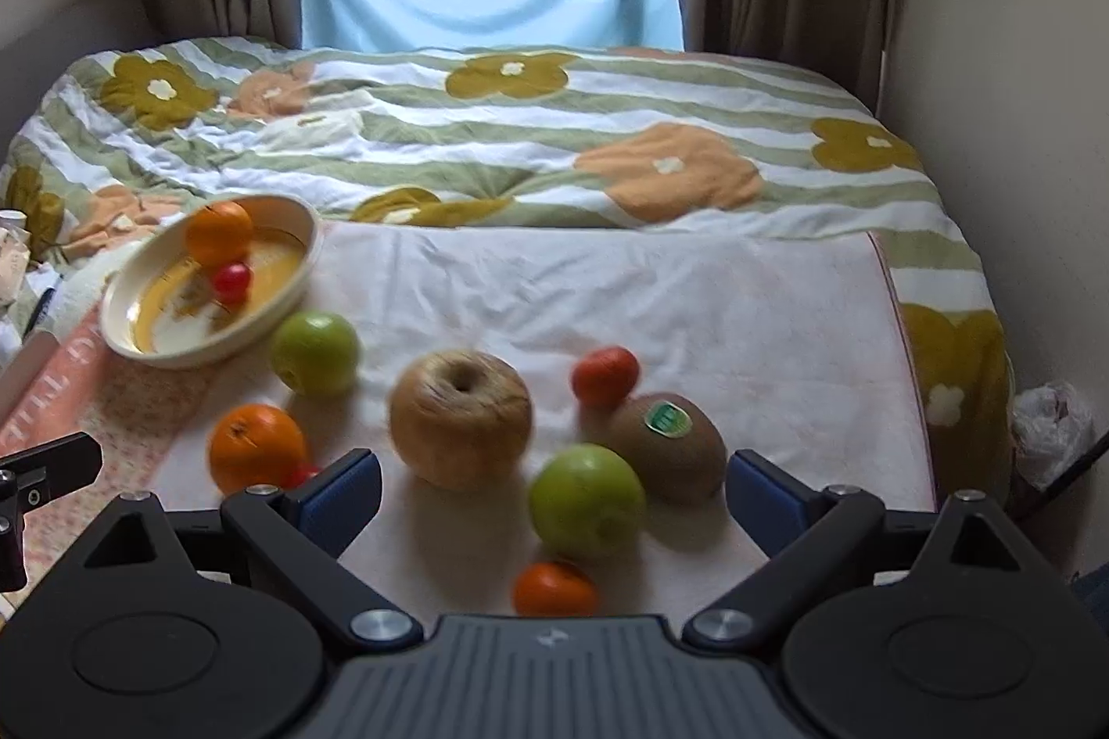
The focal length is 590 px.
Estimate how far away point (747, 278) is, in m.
0.404
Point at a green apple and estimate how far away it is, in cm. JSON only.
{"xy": [588, 499], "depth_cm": 24.0}
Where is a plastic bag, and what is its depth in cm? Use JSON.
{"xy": [1044, 417], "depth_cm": 57.4}
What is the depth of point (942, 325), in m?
0.563
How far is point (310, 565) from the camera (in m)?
0.069
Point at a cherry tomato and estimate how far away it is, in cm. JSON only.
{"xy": [605, 375], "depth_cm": 31.2}
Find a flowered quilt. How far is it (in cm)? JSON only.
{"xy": [614, 138], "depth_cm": 95.2}
